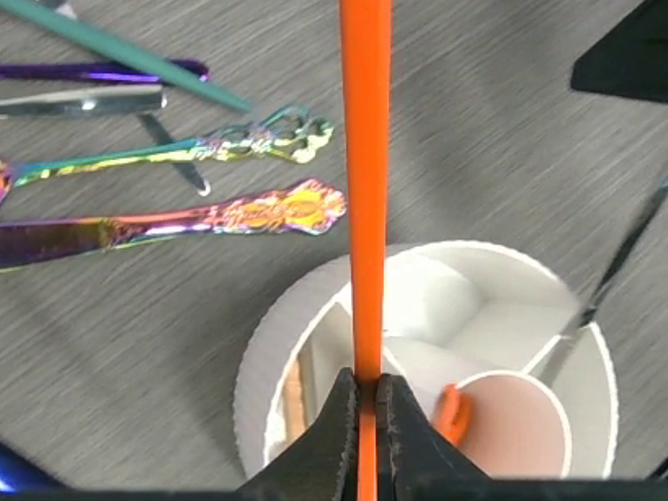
The camera sees the surface at <214, 209> at a depth of two hundred ninety-eight millimetres.
The surface at <40, 214> lies at a distance from the surface at <663, 119> of about three hundred forty-seven millimetres.
Measured from the camera, the surface at <430, 305> is three hundred five millimetres away.
Depth-wise, of the surface at <650, 126> and the surface at <263, 430>, the nearer is the surface at <263, 430>.
The surface at <663, 119> appears at a camera distance of three hundred eighty-four millimetres.
Relative to the camera, the surface at <632, 82> sits at a depth of two hundred fifty-one millimetres.
The 3D distance between the surface at <632, 82> and the surface at <214, 209> comes to one hundred eighty-five millimetres.
